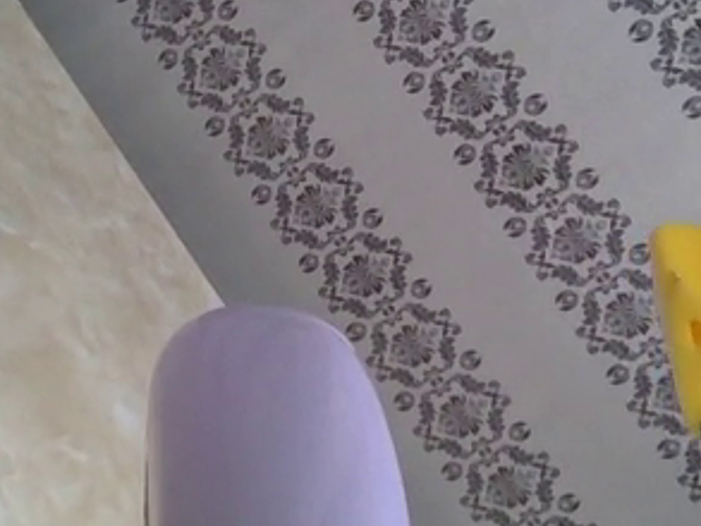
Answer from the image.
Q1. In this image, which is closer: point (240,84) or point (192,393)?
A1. Looks like point (192,393).

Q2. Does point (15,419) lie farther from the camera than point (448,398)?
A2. No.

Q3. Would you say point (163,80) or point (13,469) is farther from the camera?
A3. Point (163,80) is the farther one.

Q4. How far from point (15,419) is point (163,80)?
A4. 37.0 cm or so.

